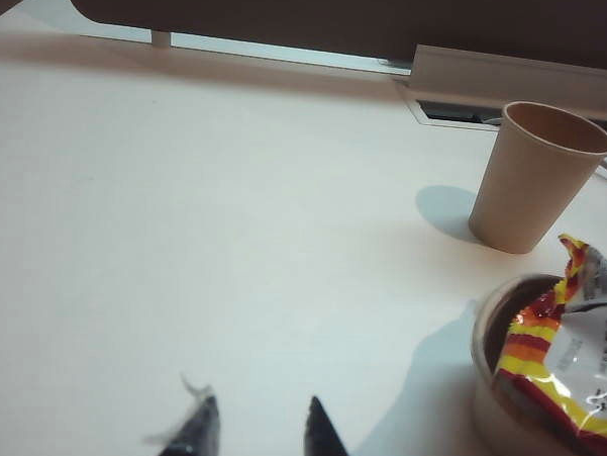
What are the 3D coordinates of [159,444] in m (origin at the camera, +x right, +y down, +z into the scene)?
(-0.063, 0.094, 0.201)

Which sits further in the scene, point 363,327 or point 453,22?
point 453,22

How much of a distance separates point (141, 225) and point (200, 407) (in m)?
0.143

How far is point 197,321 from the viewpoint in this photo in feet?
0.840

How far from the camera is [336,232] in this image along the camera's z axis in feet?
1.115

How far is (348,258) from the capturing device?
318mm

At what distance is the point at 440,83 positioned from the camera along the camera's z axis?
0.604 meters

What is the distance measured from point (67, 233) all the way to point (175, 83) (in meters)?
0.265

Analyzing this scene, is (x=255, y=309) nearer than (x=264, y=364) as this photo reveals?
No

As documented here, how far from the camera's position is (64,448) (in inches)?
7.63

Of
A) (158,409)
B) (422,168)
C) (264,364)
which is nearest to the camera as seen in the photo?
(158,409)

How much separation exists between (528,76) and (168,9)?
1.533 feet

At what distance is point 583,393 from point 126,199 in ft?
0.968

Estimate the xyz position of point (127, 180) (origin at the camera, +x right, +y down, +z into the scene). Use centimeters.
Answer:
(-13.4, -3.6, 35.1)

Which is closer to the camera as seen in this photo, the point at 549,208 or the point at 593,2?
the point at 549,208

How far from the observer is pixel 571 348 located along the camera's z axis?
169 millimetres

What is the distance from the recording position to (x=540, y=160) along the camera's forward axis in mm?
296

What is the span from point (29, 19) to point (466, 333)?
25.29 inches

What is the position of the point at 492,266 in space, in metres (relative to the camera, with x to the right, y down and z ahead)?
(0.138, 0.028, 0.335)

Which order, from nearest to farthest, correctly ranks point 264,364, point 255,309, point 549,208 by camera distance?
point 264,364
point 255,309
point 549,208

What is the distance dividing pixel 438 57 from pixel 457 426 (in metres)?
0.484

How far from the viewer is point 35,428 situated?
0.199 meters

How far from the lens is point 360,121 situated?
1.646 ft
